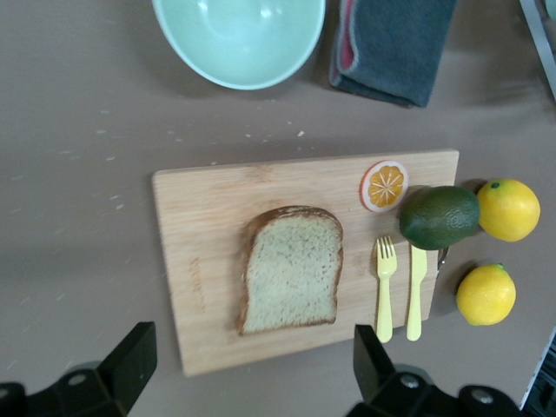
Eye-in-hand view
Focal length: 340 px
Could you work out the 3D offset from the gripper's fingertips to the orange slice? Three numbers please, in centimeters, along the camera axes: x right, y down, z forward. 12.2, -8.1, 19.8
